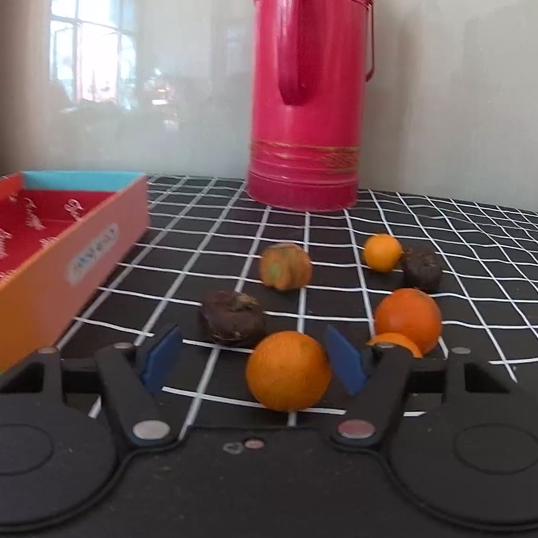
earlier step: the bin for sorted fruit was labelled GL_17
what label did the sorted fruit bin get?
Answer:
GL_17
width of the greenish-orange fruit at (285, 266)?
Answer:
0.037 m
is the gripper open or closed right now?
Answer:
the gripper is open.
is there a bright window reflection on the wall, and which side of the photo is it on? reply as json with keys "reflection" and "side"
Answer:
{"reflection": true, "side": "left"}
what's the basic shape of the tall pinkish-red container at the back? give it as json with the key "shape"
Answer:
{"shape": "cylinder"}
